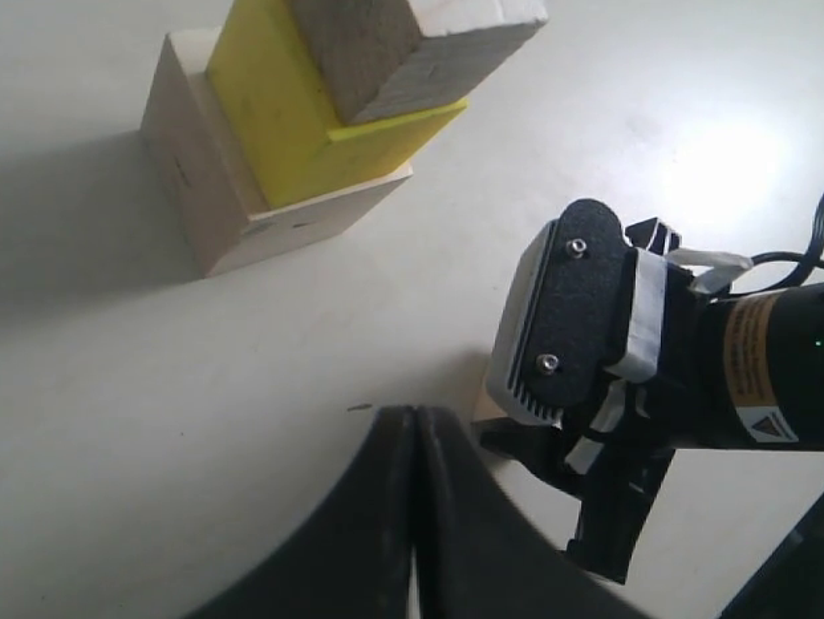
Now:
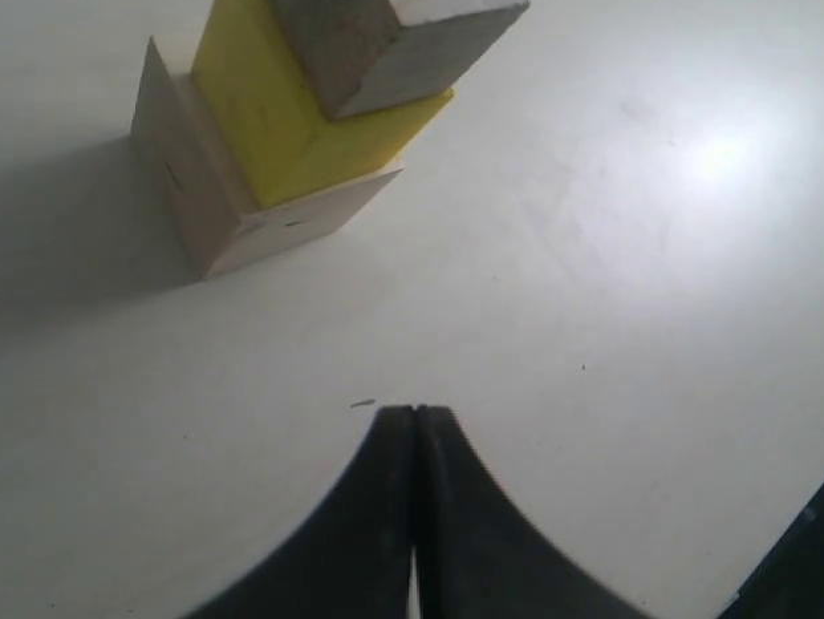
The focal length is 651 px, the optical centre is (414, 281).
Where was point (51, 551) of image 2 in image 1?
[43, 543]
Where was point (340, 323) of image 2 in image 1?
[340, 326]
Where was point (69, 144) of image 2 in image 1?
[79, 136]
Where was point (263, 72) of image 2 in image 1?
[280, 74]
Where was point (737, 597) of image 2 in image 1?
[721, 615]
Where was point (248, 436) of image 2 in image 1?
[245, 435]
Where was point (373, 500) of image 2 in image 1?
on the gripper
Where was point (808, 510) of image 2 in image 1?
[795, 534]
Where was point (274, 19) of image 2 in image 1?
[293, 22]
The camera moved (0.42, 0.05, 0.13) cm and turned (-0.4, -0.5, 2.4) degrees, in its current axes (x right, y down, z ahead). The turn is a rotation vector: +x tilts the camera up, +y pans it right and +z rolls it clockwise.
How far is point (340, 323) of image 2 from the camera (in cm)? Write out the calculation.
Match in image 1: (340, 326)
Lens distortion: small
With the camera's turn undone = (340, 326) rotated by (0.4, 0.5, -2.4) degrees = (348, 324)
Disparity in x = 348 − 340 = 8 px, too small to triangulate
Estimated depth ≈ 33.7 cm
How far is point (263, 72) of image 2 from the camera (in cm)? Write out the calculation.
Match in image 1: (280, 74)
Lens distortion: small
With the camera's turn undone = (280, 74) rotated by (0.4, 0.5, -2.4) degrees = (277, 75)
Disparity in x = 277 − 263 = 14 px
Pixels from centre = 277 − 414 = -137 px
Depth = (focal length × move right − pixels from centre × move ahead) / disparity = (651 × 0.42 − (-137) × 0.13) / 14 = (273.42 − (-17.81)) / 14 = 291.23 / 14 = 20.8 cm
